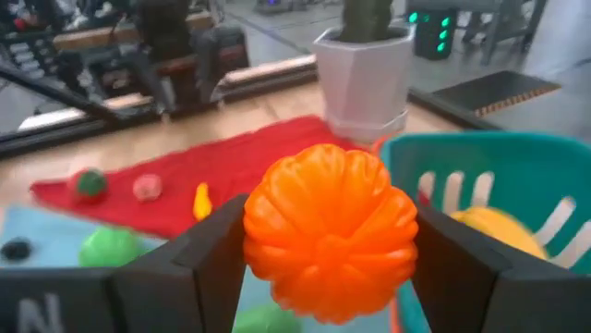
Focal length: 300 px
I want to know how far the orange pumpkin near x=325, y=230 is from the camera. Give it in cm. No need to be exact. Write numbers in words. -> eight centimetres
